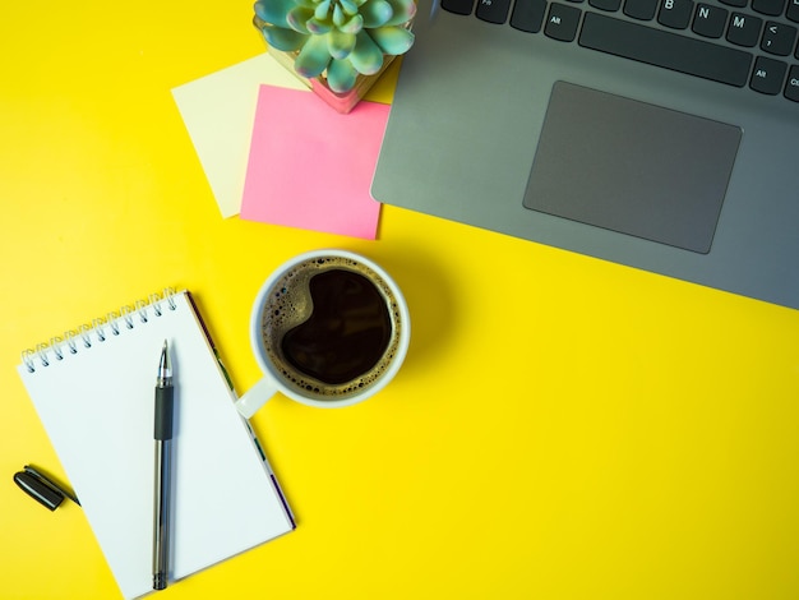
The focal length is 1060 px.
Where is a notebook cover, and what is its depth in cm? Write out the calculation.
Pixel: (123, 443)
Endpoints: (89, 331), (222, 558)
Apparent span = sqrt((222 - 89)^2 + (558 - 331)^2) = 263 px
Real span: about 14.8 cm
Depth = focal length * real span / apparent span = 1060 * 14.8 / 263 = 59.7 cm
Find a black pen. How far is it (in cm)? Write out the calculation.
Pixel: (164, 467)
Endpoints: (158, 587), (164, 342)
Apparent span = sqrt((164 - 158)^2 + (587 - 342)^2) = 245 px
Real span: about 13.7 cm
Depth = focal length * real span / apparent span = 1060 * 13.7 / 245 = 59.3 cm
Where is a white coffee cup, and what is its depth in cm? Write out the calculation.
Pixel: (298, 313)
Endpoints: (236, 407), (389, 276)
Apparent span = sqrt((389 - 236)^2 + (407 - 276)^2) = 201 px
Real span: about 10.7 cm
Depth = focal length * real span / apparent span = 1060 * 10.7 / 201 = 56.4 cm
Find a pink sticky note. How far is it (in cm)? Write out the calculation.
Pixel: (313, 164)
Endpoints: (264, 86), (368, 239)
Apparent span = sqrt((368 - 264)^2 + (239 - 86)^2) = 185 px
Real span: about 10.4 cm
Depth = focal length * real span / apparent span = 1060 * 10.4 / 185 = 59.6 cm
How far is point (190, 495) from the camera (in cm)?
59.7
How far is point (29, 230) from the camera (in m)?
0.603
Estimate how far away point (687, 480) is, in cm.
61.0
